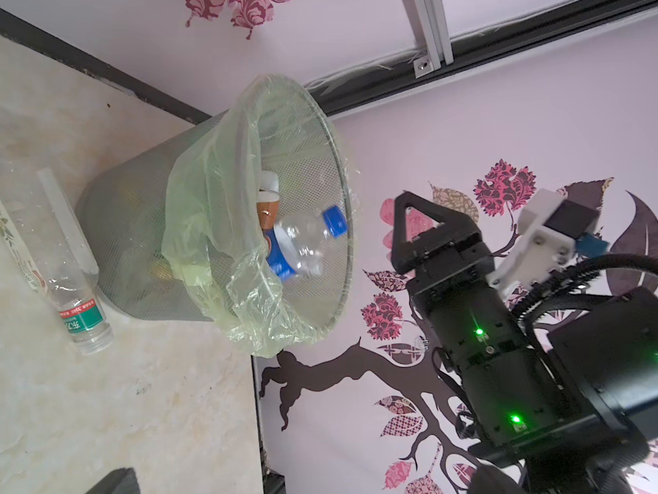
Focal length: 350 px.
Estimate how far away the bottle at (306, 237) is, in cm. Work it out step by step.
Actual size ≈ 9.1 cm
Edge pixels: (302, 213), (313, 275)
Size in the image = √((313 − 302)² + (275 − 213)²) = 63 px
Distance from the camera = focal length × actual size ÷ size in the image = 350 × 9.1 ÷ 63 = 50.6 cm
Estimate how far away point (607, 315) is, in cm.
21.9
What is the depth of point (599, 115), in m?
0.514
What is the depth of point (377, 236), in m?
0.677
